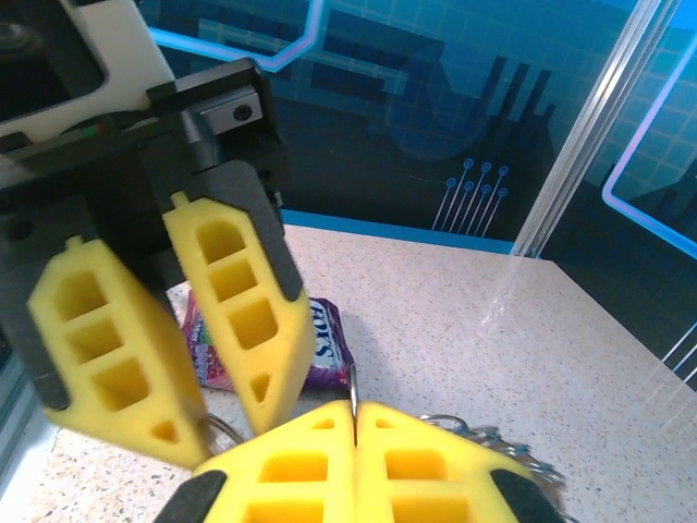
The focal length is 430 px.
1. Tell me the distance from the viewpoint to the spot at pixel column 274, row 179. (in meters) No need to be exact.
0.15 meters
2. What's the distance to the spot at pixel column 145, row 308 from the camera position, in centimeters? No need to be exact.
11 centimeters
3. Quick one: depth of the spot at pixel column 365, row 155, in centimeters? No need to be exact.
69 centimeters
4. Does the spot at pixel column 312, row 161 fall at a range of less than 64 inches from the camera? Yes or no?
yes
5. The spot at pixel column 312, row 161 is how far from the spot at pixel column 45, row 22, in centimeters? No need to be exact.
61 centimeters
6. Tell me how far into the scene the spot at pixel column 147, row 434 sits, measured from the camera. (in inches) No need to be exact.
4 inches
